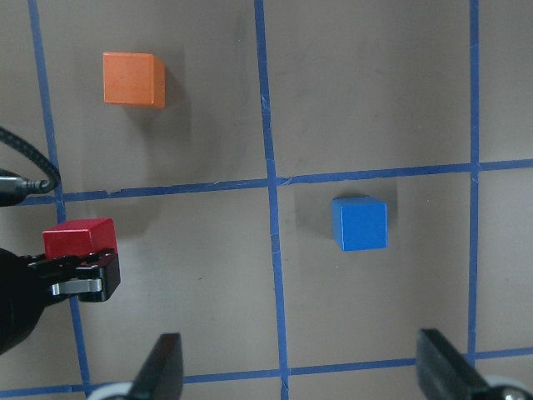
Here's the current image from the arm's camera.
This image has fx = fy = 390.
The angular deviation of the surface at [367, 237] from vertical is 89 deg.
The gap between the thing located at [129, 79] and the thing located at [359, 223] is 21.1 centimeters.
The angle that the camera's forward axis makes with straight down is 9 deg.
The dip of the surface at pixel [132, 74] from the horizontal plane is 1 deg.
